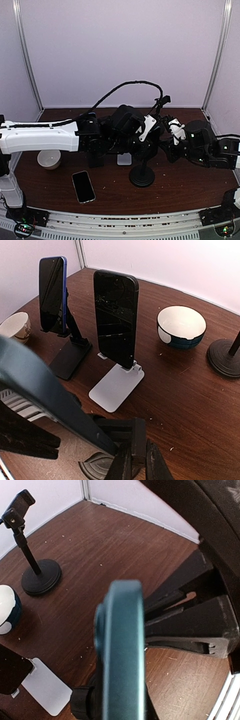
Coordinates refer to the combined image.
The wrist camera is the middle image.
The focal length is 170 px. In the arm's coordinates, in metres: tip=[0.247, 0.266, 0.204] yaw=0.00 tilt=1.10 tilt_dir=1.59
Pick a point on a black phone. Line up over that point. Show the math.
Black phone: pixel (116, 317)
Where the gripper would land: (138, 449)
Error right in the picture ≈ -0.029 m
Error up in the picture ≈ 0.168 m
Picture right, in the arm's axes = (cos(yaw), sin(yaw)) = (cos(0.00), sin(0.00)) = (1.000, 0.000)
Picture up, in the arm's axes = (-sin(yaw), cos(yaw)) = (0.000, 1.000)
Move = error right * picture right + error up * picture up = -0.029 * (1.000, 0.000) + 0.168 * (0.000, 1.000) = (-0.029, 0.168) m
Goal = tip + move = (0.247, 0.266) + (-0.029, 0.168) = (0.218, 0.434) m
Length of the move = sqrt((-0.029)^2 + 0.168^2) = 0.170 m
Lined up already (within 0.02 m)? 0.170 >= 0.02, so no
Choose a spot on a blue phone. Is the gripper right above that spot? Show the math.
Blue phone: pixel (52, 295)
Where the gripper would land: (138, 449)
Error right in the picture ≈ -0.154 m
Error up in the picture ≈ 0.246 m
Picture right, in the arm's axes = (cos(yaw), sin(yaw)) = (cos(0.00), sin(0.00)) = (1.000, 0.000)
Picture up, in the arm's axes = (-sin(yaw), cos(yaw)) = (0.000, 1.000)
Move = error right * picture right + error up * picture up = -0.154 * (1.000, 0.000) + 0.246 * (0.000, 1.000) = (-0.154, 0.246) m
Goal = tip + move = (0.247, 0.266) + (-0.154, 0.246) = (0.093, 0.512) m
Length of the move = sqrt((-0.154)^2 + 0.246^2) = 0.290 m
Lined up (within 0.02 m)? 0.290 >= 0.02, so no
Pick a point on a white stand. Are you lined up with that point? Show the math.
White stand: pixel (116, 387)
Where the gripper would land: (138, 449)
Error right in the picture ≈ -0.051 m
Error up in the picture ≈ 0.150 m
Picture right, in the arm's axes = (cos(yaw), sin(yaw)) = (cos(0.00), sin(0.00)) = (1.000, 0.000)
Picture up, in the arm's axes = (-sin(yaw), cos(yaw)) = (0.000, 1.000)
Move = error right * picture right + error up * picture up = -0.051 * (1.000, 0.000) + 0.150 * (0.000, 1.000) = (-0.051, 0.150) m
Goal = tip + move = (0.247, 0.266) + (-0.051, 0.150) = (0.196, 0.416) m
Length of the move = sqrt((-0.051)^2 + 0.150^2) = 0.158 m
Lined up (within 0.02 m)? 0.158 >= 0.02, so no
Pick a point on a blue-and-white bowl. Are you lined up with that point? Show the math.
Blue-and-white bowl: pixel (181, 327)
Where the gripper would land: (138, 449)
Error right in the picture ≈ 0.103 m
Error up in the picture ≈ 0.299 m
Picture right, in the arm's axes = (cos(yaw), sin(yaw)) = (cos(0.00), sin(0.00)) = (1.000, 0.000)
Picture up, in the arm's axes = (-sin(yaw), cos(yaw)) = (0.000, 1.000)
Move = error right * picture right + error up * picture up = 0.103 * (1.000, 0.000) + 0.299 * (0.000, 1.000) = (0.103, 0.299) m
Goal = tip + move = (0.247, 0.266) + (0.103, 0.299) = (0.350, 0.565) m
Length of the move = sqrt(0.103^2 + 0.299^2) = 0.316 m
Lined up (within 0.02 m)? 0.316 >= 0.02, so no
